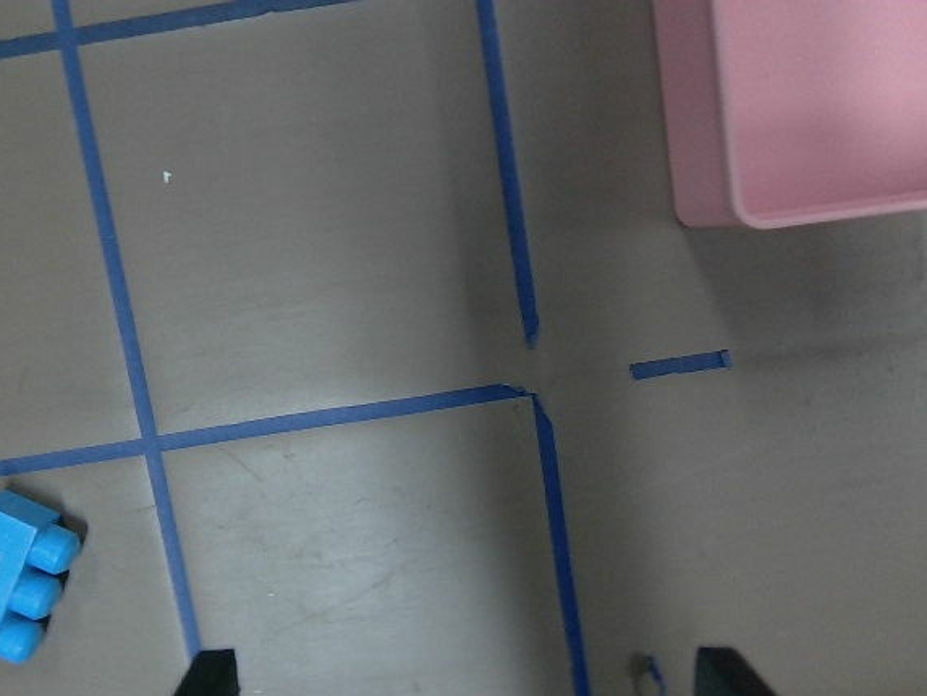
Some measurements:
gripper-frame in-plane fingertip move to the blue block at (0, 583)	left 10.1 inches / down 3.4 inches
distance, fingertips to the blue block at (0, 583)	15.1 inches
